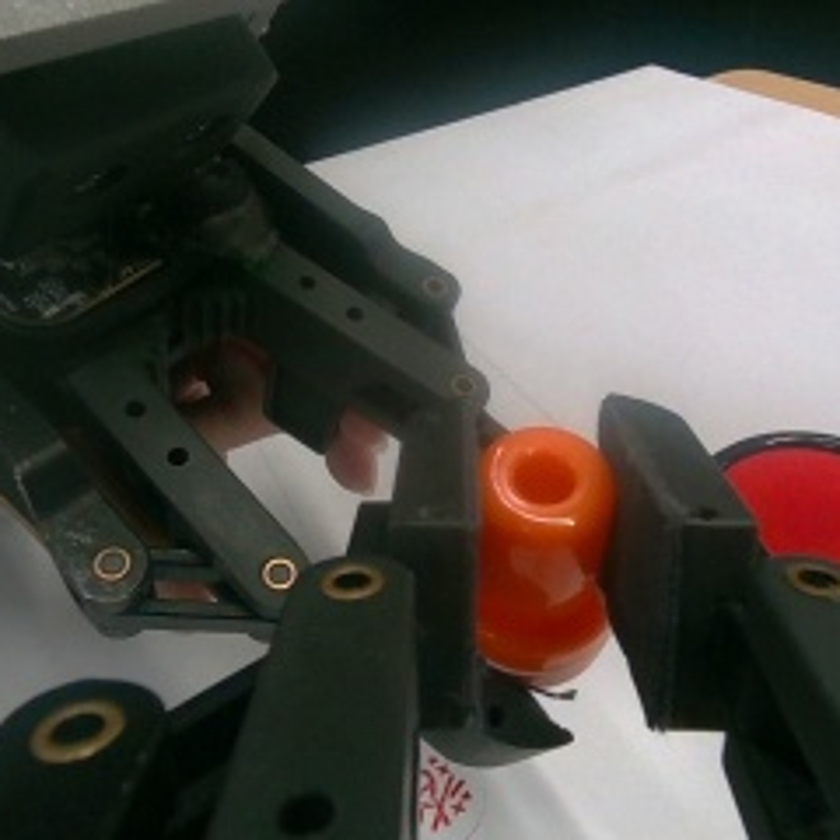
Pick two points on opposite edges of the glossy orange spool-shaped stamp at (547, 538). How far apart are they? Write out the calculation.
True size ≈ 3.1 cm
Edge pixels: (547, 428), (547, 684)
Apparent size = 684 − 428 = 256 px
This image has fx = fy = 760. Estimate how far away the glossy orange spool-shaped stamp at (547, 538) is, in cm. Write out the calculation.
Depth = focal length × true size ÷ apparent size = 760 × 3.1 ÷ 256 = 9.2 cm
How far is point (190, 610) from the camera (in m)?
0.105
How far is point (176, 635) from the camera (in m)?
0.211
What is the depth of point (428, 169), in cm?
45.2
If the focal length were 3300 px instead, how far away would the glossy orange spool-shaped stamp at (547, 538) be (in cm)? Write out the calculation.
Depth = focal length × true size ÷ apparent size = 3300 × 3.1 ÷ 256 = 40.0 cm
